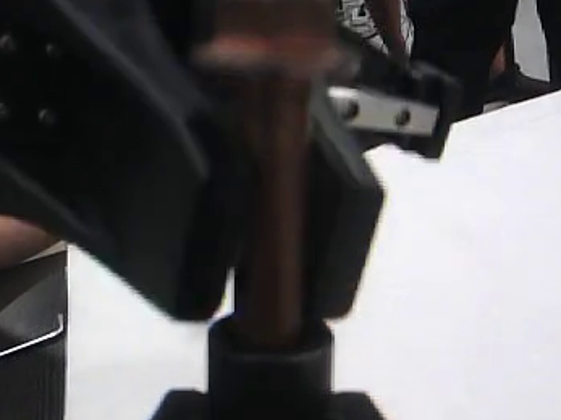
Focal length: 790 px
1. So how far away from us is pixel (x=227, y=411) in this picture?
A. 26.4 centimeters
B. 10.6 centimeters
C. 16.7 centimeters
B
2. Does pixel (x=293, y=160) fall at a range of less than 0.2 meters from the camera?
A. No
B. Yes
B
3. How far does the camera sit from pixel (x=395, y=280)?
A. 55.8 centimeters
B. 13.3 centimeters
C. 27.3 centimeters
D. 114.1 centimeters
A
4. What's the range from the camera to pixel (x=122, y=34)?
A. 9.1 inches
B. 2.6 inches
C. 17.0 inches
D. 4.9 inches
D
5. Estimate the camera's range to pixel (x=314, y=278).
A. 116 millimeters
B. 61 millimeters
A
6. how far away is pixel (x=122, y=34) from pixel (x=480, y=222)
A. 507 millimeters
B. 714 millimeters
A
